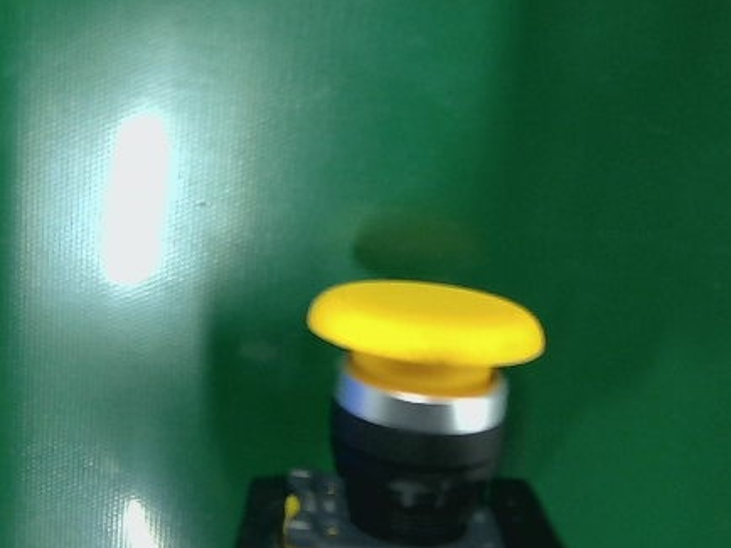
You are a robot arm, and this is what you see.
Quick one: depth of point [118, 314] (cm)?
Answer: 16.2 cm.
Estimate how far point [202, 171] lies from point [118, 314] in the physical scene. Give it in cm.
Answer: 3.5 cm.
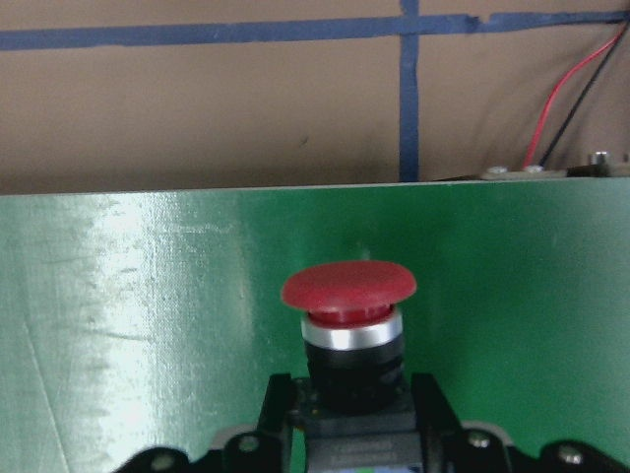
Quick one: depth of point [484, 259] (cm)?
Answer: 18.0 cm.
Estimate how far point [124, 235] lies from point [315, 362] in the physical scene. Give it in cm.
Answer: 9.3 cm.
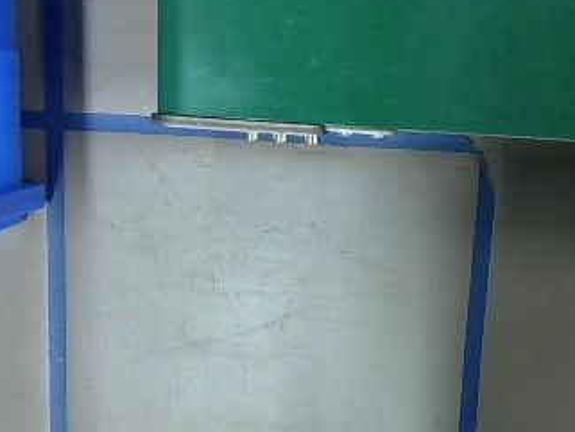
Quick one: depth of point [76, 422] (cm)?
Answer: 50.7 cm.
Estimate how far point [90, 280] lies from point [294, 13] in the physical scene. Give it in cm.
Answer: 20.4 cm.
